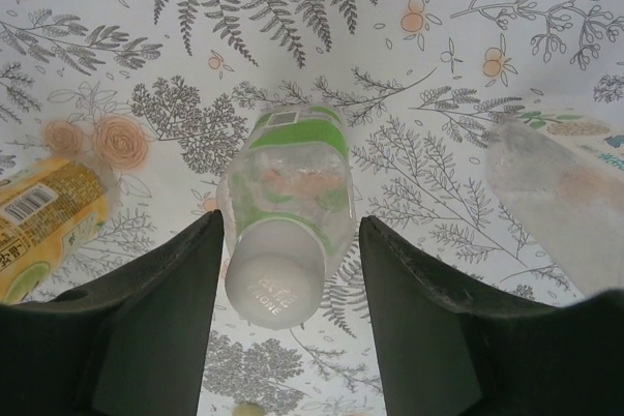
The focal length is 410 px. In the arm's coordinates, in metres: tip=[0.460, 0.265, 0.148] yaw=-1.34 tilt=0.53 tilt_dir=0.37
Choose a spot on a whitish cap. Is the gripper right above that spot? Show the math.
Whitish cap: pixel (277, 284)
Spot straight below the gripper: (290, 220)
Gap right in the picture ≈ -0.001 m
Gap up in the picture ≈ -0.008 m
Picture right, in the arm's axes = (cos(yaw), sin(yaw)) = (cos(-1.34), sin(-1.34)) = (0.229, -0.973)
Picture up, in the arm's axes = (-sin(yaw), cos(yaw)) = (0.973, 0.229)
Move = gap right · picture right + gap up · picture up = -0.001 · (0.229, -0.973) + (-0.008) · (0.973, 0.229) = (-0.008, -0.001) m
Target = tip + move = (0.460, 0.265) + (-0.008, -0.001) = (0.452, 0.264) m
Distance to move = √((-0.008)² + (-0.001)²) = 0.008 m
Lined up (within 0.02 m)? 0.008 < 0.02, so yes
